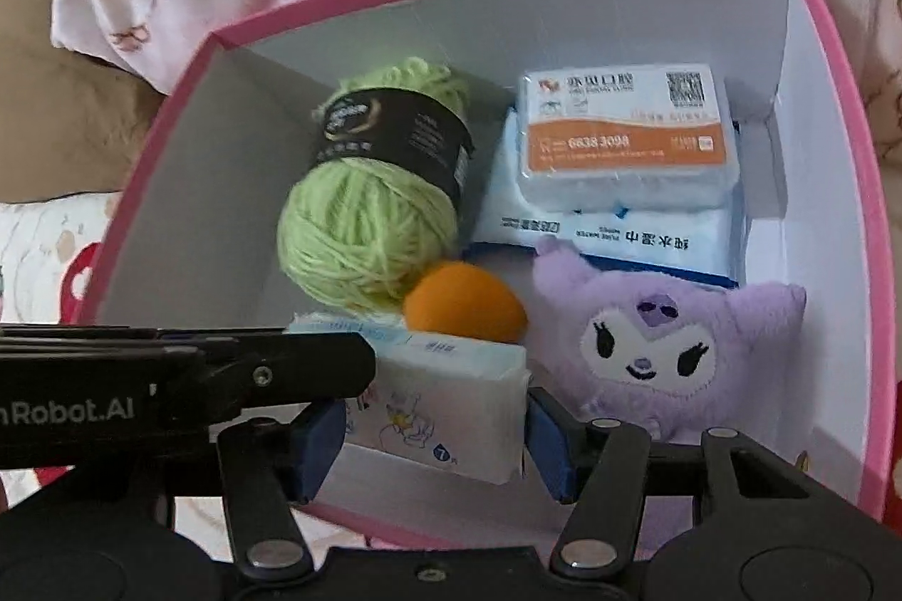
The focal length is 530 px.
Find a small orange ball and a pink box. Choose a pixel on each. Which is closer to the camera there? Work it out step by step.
Small orange ball: pixel (459, 300), depth ≈ 20.2 cm
Pink box: pixel (189, 242), depth ≈ 25.0 cm
Depths: 20.2 < 25.0
Closer to the camera: small orange ball
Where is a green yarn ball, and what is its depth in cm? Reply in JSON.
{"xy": [364, 226], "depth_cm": 19.9}
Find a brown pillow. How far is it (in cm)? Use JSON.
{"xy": [51, 120], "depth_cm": 38.9}
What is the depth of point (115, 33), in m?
0.284
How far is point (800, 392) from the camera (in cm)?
13.8
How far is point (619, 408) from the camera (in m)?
0.165
